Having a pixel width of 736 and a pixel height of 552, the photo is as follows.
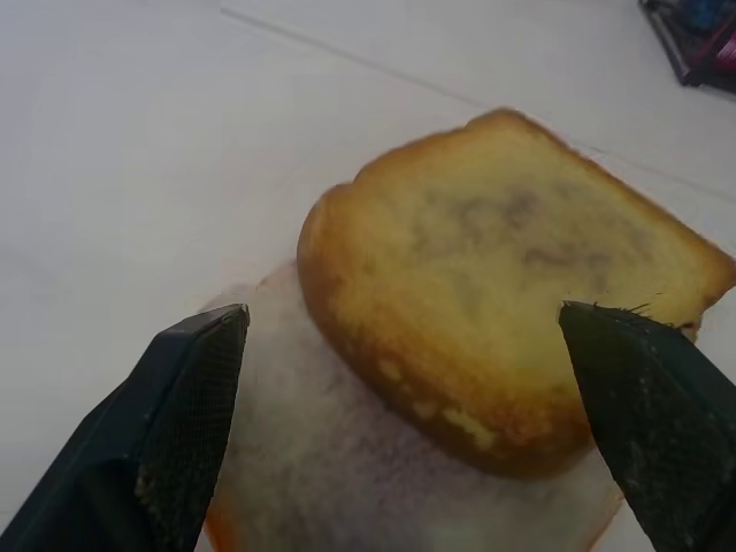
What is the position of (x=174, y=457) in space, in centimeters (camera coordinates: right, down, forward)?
(-2.7, 2.5, 6.5)

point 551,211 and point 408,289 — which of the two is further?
point 551,211

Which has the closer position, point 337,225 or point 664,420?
point 664,420

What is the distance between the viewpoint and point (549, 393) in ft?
0.343

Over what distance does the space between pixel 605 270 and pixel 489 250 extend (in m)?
0.040

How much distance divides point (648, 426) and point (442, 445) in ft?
0.161

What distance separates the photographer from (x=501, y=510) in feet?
0.352

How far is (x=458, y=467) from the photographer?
11.0 centimetres

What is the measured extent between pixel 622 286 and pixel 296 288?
0.098 m

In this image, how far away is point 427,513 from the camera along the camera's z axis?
0.342ft

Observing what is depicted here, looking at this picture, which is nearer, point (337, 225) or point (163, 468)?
point (163, 468)

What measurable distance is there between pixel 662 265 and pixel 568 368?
0.230 ft

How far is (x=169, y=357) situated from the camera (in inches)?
2.76

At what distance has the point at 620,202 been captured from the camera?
165 millimetres

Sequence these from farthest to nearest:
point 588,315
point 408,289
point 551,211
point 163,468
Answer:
point 551,211 → point 408,289 → point 588,315 → point 163,468

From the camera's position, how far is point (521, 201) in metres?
0.149

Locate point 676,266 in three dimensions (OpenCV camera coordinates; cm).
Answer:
(10.6, -0.5, 15.2)

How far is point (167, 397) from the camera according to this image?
6.4 centimetres

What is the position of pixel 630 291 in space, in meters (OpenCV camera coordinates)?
(0.081, 0.003, 0.137)

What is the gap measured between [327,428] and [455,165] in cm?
9.8

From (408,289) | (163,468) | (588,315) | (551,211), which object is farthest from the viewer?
(551,211)

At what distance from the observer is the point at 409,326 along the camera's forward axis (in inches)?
4.33

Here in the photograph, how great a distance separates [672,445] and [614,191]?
12.8 centimetres
